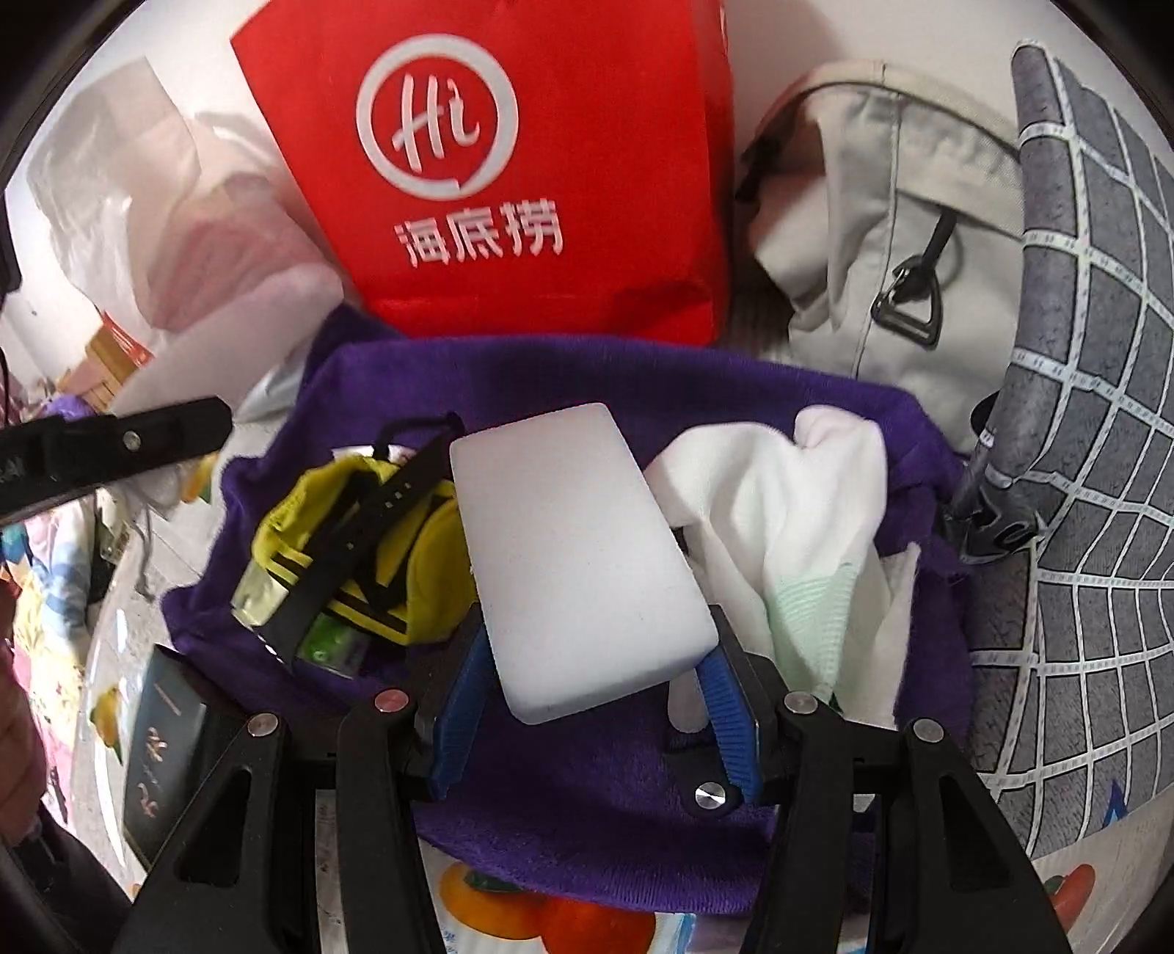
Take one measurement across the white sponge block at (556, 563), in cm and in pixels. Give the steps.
Real span ≈ 4.9 cm
Edges: (477, 587), (670, 530)
Apparent span = √((670 - 477)² + (587 - 530)²) = 201 px
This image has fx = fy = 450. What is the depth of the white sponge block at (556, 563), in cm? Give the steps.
Depth = focal length · real span / apparent span = 450 · 4.9 / 201 = 11.0 cm
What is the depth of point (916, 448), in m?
0.149
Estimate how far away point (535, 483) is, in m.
0.118
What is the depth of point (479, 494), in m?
0.117
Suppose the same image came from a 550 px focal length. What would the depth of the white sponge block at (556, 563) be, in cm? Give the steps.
Depth = focal length · real span / apparent span = 550 · 4.9 / 201 = 13.4 cm
